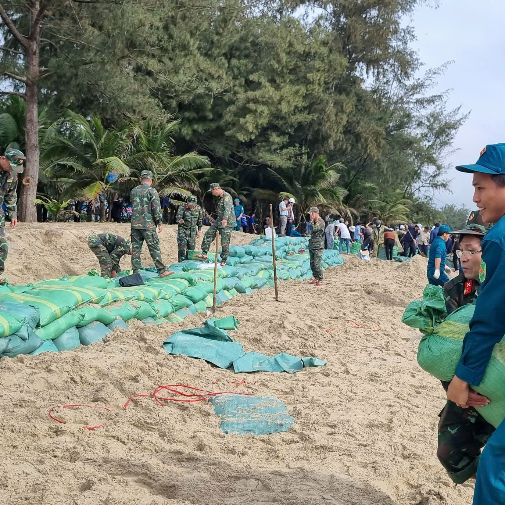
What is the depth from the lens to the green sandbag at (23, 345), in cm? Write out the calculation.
Edges: (2, 352), (42, 343)
Real size parallel to the image plane ≈ 33.0 cm
Apparent size = sqrt((42 - 2)^2 + (352 - 343)^2) = 41 px
Focal length ≈ 610 px
Depth = focal length * real size / apparent size = 610 * 33.0 / 41 = 491.0 cm
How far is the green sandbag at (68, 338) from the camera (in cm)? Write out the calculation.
Edges: (55, 346), (78, 332)
Real size parallel to the image plane ≈ 23.9 cm
Apparent size = sqrt((78 - 55)^2 + (346 - 332)^2) = 27 px
Depth = focal length * real size / apparent size = 610 * 23.9 / 27 = 540.0 cm
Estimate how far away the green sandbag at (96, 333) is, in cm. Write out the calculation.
Edges: (79, 339), (109, 329)
Real size parallel to the image plane ≈ 29.5 cm
Apparent size = sqrt((109 - 79)^2 + (339 - 329)^2) = 32 px
Depth = focal length * real size / apparent size = 610 * 29.5 / 32 = 562.3 cm
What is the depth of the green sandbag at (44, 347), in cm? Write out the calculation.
Edges: (30, 353), (58, 349)
Real size parallel to the image plane ≈ 23.9 cm
Apparent size = sqrt((58 - 30)^2 + (353 - 349)^2) = 28 px
Depth = focal length * real size / apparent size = 610 * 23.9 / 28 = 520.7 cm
